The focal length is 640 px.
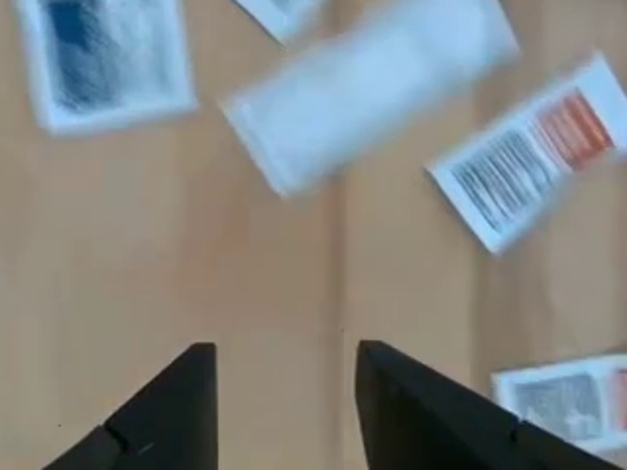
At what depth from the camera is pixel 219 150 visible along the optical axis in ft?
0.66

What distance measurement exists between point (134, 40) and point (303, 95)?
0.06 meters

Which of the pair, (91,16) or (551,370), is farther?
(551,370)

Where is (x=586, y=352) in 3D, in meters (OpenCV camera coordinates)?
(0.087, 0.038, 0.217)

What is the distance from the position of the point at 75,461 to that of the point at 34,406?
15.5 cm

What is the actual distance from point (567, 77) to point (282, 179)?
94mm

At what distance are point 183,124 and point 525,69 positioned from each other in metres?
0.11

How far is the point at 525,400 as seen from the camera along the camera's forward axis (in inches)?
8.47

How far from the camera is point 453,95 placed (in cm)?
20.9

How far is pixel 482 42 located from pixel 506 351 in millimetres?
98

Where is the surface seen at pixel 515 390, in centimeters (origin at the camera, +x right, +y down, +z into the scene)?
(6.4, 5.0, 21.5)

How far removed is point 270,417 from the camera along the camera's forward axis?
207 mm

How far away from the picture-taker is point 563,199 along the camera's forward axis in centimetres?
21.4

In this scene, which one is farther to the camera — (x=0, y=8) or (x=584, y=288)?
(x=584, y=288)

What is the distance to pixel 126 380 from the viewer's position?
0.662 feet

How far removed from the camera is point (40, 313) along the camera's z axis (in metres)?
0.20

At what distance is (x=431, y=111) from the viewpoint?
0.683 ft

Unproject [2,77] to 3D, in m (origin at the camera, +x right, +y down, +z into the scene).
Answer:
(-0.099, -0.051, 0.193)

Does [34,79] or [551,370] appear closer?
[34,79]

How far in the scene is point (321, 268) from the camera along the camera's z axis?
0.21 metres

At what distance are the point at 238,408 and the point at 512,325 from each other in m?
0.09
